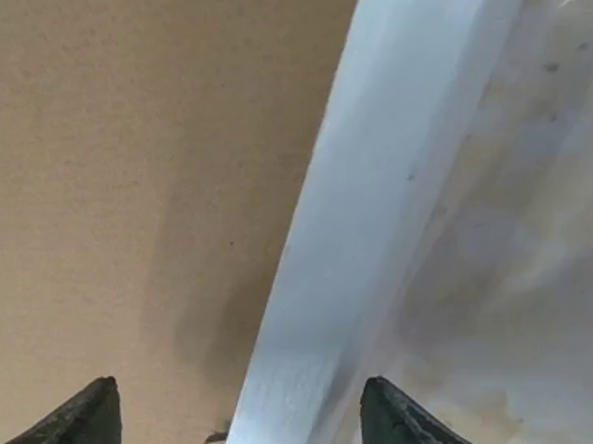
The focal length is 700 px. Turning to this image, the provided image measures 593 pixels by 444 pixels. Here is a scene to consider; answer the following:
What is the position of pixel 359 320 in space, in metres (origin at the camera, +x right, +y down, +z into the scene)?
(0.013, 0.021, 0.145)

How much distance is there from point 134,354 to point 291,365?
0.060 meters

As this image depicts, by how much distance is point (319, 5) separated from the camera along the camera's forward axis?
13.5 centimetres

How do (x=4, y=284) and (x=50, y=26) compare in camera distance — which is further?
(x=4, y=284)

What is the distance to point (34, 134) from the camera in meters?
0.185

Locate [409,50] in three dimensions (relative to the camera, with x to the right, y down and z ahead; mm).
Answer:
(19, -29, 124)

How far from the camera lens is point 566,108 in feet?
0.396

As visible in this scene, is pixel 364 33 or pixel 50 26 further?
pixel 50 26

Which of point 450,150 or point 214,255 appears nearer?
point 450,150

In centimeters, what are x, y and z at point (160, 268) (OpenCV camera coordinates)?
(-3.5, 1.2, 17.9)

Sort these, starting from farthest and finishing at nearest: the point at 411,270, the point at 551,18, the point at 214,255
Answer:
the point at 214,255 → the point at 411,270 → the point at 551,18

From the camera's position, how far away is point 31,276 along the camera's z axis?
20.7cm

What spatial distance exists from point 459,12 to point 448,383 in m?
0.076

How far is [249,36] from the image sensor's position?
5.69 inches

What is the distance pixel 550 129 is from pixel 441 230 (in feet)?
0.090

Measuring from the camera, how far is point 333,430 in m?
0.166

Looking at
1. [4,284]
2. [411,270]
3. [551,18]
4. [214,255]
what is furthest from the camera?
[4,284]

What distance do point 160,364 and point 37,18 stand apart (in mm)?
94

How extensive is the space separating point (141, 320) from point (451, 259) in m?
0.091

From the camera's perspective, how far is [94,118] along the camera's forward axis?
0.566 feet

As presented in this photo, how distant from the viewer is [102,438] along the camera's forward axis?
120mm

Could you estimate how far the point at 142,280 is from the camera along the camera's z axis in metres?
0.184

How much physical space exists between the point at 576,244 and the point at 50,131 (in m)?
0.129
